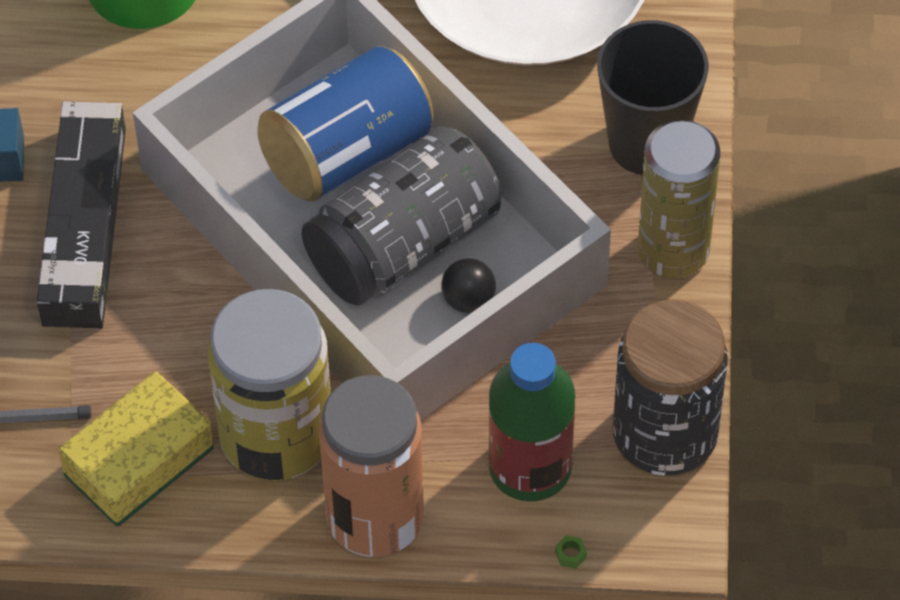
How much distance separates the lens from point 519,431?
87.32 inches

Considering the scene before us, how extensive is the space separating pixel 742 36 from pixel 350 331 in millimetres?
1371

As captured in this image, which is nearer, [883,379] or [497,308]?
[497,308]

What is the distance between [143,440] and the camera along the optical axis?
2284 mm

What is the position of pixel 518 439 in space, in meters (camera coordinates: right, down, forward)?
(0.047, 0.095, 2.227)

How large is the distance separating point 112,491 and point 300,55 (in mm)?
397

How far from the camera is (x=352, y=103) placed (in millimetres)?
2338

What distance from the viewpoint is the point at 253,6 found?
2530 mm

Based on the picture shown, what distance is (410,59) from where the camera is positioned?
242.3cm

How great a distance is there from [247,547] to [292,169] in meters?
0.28

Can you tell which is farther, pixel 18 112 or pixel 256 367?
pixel 18 112

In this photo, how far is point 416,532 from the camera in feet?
7.47

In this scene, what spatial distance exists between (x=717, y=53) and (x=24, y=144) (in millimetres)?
530

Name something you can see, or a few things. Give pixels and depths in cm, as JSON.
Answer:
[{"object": "cup", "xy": [648, 84], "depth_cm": 244.4}, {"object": "jar", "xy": [669, 387], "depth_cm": 220.6}]

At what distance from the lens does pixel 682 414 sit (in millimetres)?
2232

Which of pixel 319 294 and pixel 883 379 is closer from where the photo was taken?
pixel 319 294

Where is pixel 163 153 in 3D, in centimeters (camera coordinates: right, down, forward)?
(-20.8, -10.7, 238.2)

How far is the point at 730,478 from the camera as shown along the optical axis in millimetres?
3278
